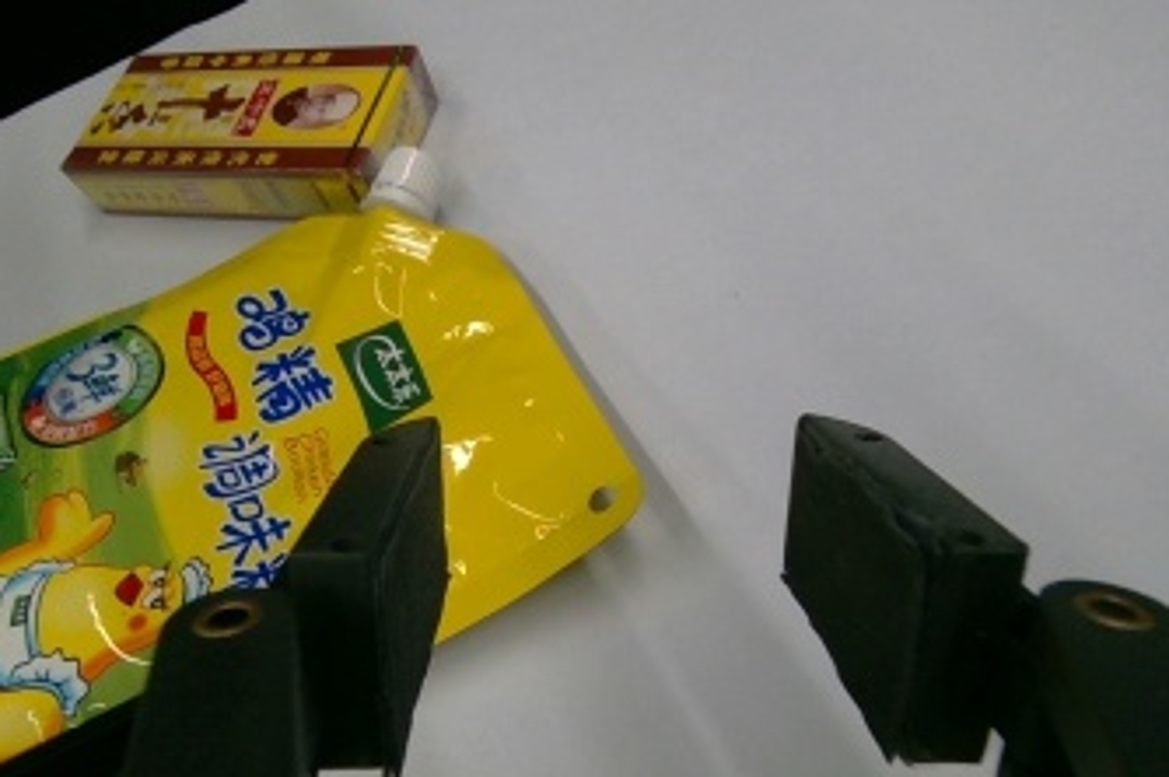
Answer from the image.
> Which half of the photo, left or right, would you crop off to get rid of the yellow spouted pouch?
left
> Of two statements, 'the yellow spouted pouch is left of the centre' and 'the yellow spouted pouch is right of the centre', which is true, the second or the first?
the first
